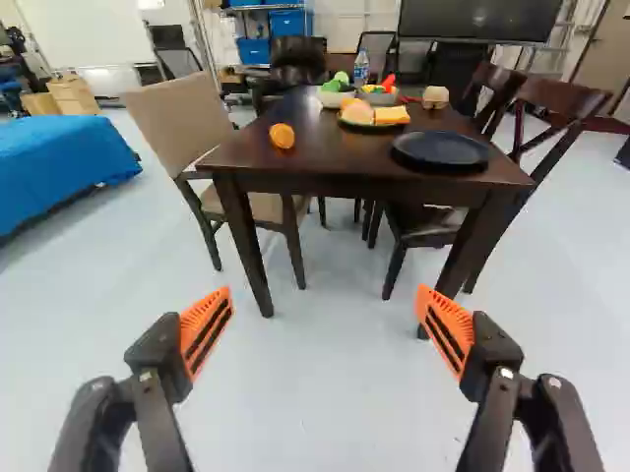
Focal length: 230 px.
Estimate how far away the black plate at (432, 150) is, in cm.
59.1
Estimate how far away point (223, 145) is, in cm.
67.0
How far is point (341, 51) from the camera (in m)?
3.63
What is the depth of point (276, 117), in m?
0.89
